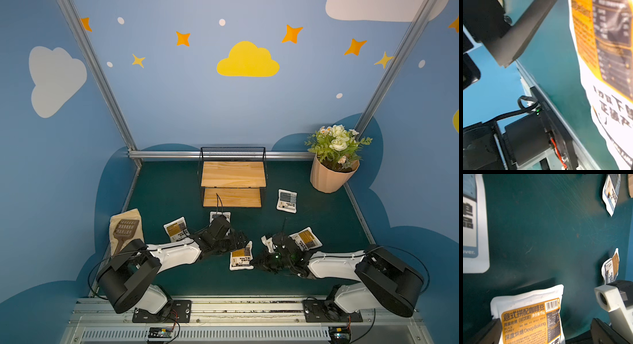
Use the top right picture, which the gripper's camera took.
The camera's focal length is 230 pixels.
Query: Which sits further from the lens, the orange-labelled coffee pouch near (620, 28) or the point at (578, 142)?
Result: the point at (578, 142)
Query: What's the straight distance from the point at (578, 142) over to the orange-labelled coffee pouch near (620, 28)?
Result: 23.6 cm
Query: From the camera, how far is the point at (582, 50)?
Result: 14.2 cm
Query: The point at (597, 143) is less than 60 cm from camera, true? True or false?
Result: true
